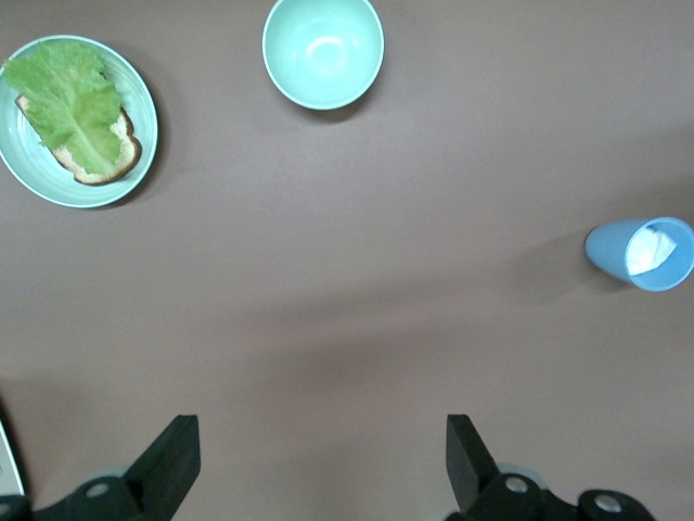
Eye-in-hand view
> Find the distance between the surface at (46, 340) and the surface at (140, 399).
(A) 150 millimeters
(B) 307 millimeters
(A)
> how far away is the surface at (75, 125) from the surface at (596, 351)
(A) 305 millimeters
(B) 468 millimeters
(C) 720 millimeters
(C)
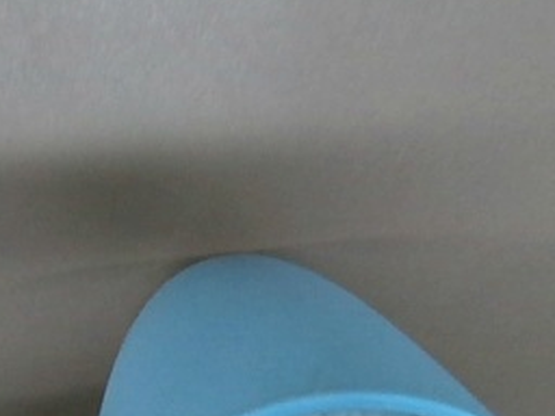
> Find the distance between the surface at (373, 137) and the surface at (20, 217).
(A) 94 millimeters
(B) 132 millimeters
(A)
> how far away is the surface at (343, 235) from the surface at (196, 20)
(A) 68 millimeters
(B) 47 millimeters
(A)
